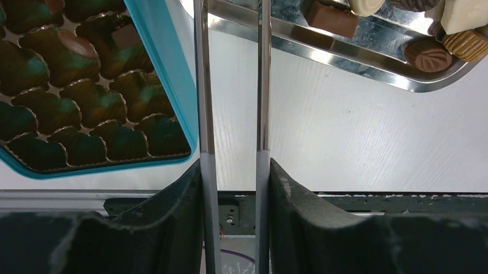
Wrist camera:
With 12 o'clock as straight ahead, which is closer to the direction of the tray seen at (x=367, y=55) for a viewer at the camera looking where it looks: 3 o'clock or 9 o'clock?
3 o'clock.
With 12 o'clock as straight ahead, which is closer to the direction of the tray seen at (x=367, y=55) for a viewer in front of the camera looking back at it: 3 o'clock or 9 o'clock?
9 o'clock.
